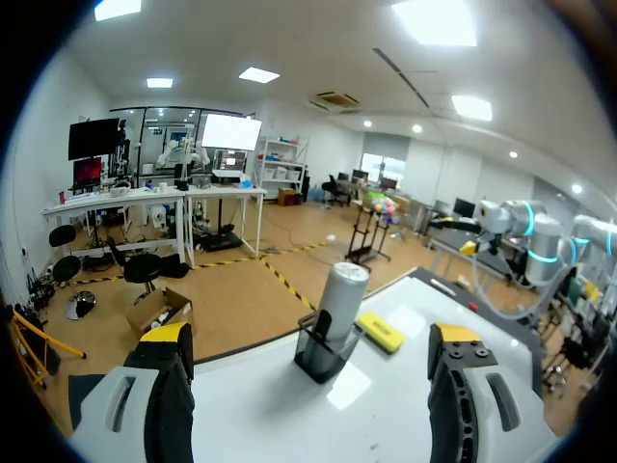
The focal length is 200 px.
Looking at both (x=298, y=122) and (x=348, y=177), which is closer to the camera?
(x=298, y=122)

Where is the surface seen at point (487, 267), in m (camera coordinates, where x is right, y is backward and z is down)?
(1.261, -1.072, 0.211)

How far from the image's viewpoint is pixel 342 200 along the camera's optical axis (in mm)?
6106

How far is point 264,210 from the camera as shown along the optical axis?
3.993 meters

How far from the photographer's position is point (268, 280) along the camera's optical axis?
1850mm

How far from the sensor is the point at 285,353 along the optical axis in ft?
1.051

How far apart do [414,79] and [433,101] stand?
0.744 meters

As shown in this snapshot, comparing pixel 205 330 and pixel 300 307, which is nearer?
pixel 205 330

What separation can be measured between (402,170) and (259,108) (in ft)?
13.348

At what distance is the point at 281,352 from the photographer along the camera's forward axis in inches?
12.59

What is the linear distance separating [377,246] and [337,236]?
0.678 metres

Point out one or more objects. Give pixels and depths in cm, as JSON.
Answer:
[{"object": "glossy white whiteboard", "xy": [386, 405], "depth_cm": 23.3}, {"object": "grey cylindrical inspection probe", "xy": [342, 294], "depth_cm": 22.4}, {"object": "black box-shaped holder", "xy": [321, 355], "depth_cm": 24.6}, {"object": "flat yellow block eraser", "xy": [381, 331], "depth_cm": 37.3}]

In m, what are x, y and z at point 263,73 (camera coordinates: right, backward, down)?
(-0.841, -2.543, -2.787)

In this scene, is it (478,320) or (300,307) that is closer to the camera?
(478,320)

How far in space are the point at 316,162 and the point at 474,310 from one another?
18.113 feet

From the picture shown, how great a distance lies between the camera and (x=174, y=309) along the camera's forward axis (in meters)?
1.062

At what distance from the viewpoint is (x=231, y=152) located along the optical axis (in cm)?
190.7

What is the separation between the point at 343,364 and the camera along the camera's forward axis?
11.21 inches
